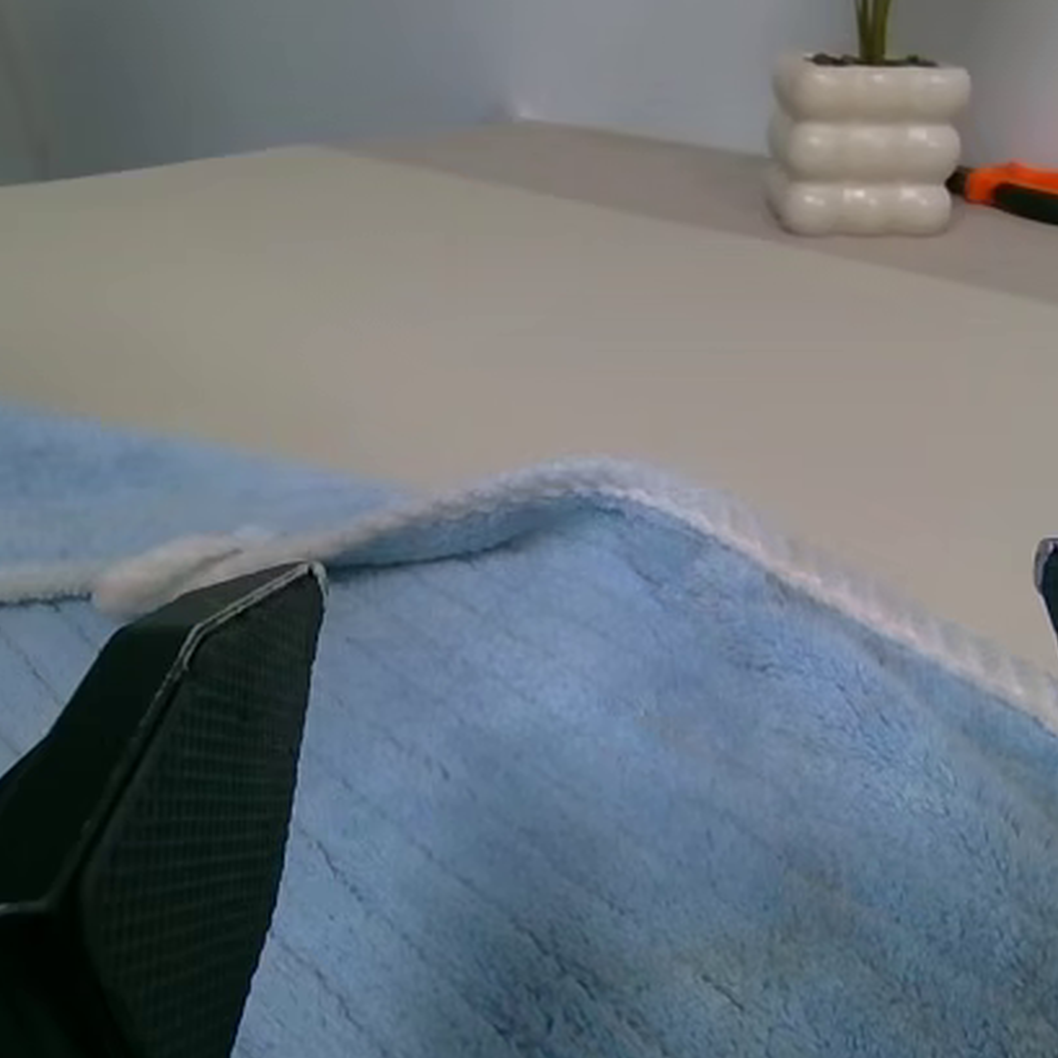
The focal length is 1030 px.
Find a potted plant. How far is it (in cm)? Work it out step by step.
Location: (865, 140)
Edge pixels: (777, 72), (963, 72)
Span in the image = 963 - 777 = 186 px
Actual span ≈ 9.3 cm
Distance from the camera = focal length × actual span / span in the image = 1030 × 9.3 / 186 = 51.5 cm
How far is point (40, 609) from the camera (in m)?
0.21
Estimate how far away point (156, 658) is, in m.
0.07
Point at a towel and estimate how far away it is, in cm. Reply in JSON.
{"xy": [691, 847], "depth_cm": 15.4}
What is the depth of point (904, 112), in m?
0.52
